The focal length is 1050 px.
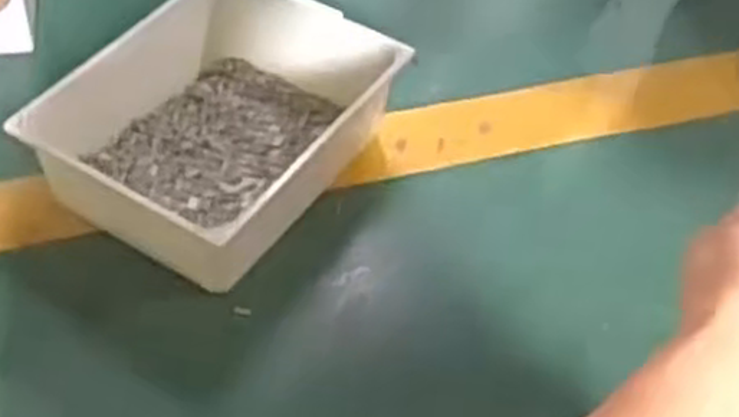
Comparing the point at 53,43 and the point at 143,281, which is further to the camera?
the point at 53,43

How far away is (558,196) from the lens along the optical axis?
1194mm

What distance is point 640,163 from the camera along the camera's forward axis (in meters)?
1.22

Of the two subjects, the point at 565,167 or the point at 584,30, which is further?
the point at 584,30

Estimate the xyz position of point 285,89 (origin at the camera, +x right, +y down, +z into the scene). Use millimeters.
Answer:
(-102, -144, 1269)

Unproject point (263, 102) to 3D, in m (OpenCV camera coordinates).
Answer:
(-0.126, -0.126, 1.252)

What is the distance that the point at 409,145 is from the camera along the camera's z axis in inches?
47.52

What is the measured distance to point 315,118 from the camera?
1.22 m

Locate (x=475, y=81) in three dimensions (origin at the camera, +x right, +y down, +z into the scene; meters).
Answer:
(0.130, -0.157, 1.299)

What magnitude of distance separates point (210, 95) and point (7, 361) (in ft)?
1.41

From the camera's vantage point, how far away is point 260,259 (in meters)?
1.09

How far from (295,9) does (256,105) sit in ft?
0.40

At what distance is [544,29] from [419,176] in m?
0.34

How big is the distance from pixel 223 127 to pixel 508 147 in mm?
330

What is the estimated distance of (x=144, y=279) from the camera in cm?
103.5

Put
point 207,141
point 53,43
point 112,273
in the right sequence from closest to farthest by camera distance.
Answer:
point 112,273
point 207,141
point 53,43

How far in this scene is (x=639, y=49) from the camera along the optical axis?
1.37m

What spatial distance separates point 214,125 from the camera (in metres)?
1.22

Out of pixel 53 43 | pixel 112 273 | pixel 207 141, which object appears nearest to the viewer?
pixel 112 273

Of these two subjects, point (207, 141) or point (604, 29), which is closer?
point (207, 141)

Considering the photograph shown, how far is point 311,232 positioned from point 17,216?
0.32 metres

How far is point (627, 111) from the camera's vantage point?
1.27m

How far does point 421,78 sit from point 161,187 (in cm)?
35.6
